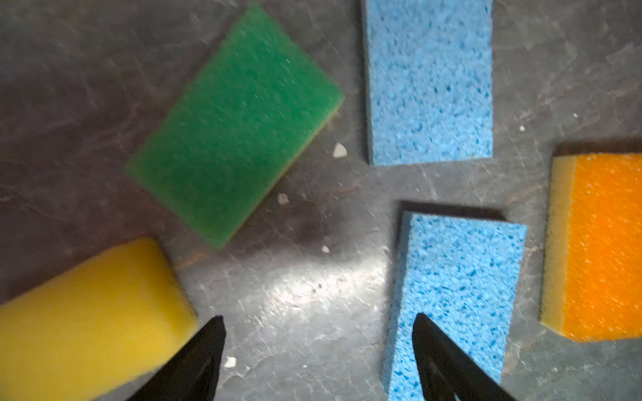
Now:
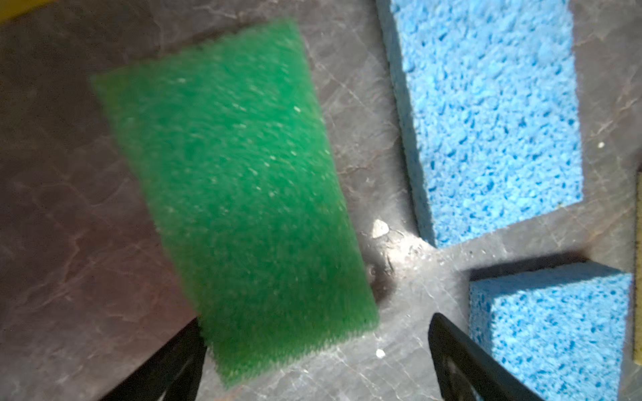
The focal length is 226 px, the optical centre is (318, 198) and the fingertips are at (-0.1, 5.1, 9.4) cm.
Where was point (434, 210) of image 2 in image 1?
[375, 135]
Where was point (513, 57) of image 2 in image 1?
[446, 40]
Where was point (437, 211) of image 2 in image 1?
[377, 137]
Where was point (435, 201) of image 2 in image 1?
[377, 128]
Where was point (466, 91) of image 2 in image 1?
[409, 57]
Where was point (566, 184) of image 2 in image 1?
[479, 141]
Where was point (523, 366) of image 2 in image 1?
[430, 277]
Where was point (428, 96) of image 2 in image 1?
[381, 54]
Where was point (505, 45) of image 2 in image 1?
[440, 31]
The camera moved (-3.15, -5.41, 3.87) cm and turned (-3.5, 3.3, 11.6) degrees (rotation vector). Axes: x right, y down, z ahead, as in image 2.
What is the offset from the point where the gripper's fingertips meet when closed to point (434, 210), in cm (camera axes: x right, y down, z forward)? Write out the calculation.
Same point in image 1: (375, 135)
Lens distortion: small
Corrected for the turn = (375, 135) rotated by (3.5, -3.3, -11.6) degrees = (347, 112)
Shift in y = 112 - 210 = -98 px
Pixels from centre = 112 - 198 = -86 px
Depth = (focal length * move down - pixels from centre * move ahead) / shift = (226 * (-5.41) - (-86) * 3.87) / (-98) = (-1222.66 - (-332.82)) / (-98) = -889.84 / (-98) = 9.1 cm
Right of the camera = (x - centre x) * depth / focal length = (434 - 318) * 9.1 / 226 = 4.7 cm
Down from the camera = (y - centre y) * depth / focal length = (210 - 198) * 9.1 / 226 = 0.5 cm
Offset = (right, down, depth) - fingertips = (4.7, 0.5, 9.1) - (-0.1, 5.1, 9.4) = (4.8, -4.6, -0.3) cm
Between the fingers? no
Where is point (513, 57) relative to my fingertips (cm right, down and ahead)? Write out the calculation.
Same point in image 1: (446, 40)
Lens distortion: small
Corrected for the turn = (446, 40) rotated by (3.5, -3.3, -11.6) degrees = (399, 1)
Shift in x = 399 - 513 = -114 px
Pixels from centre = 399 - 318 = 81 px
Depth = (focal length * move right - pixels from centre * move ahead) / shift = (226 * (-3.15) - 81 * 3.87) / (-114) = (-711.9 - 313.47) / (-114) = -1025.37 / (-114) = 9.0 cm
Right of the camera: about 7.7 cm
Down from the camera: about -5.2 cm
Offset = (right, down, depth) - fingertips = (7.7, -5.2, 9.0) - (-0.1, 5.1, 9.4) = (7.8, -10.3, -0.4) cm
Between the fingers? no
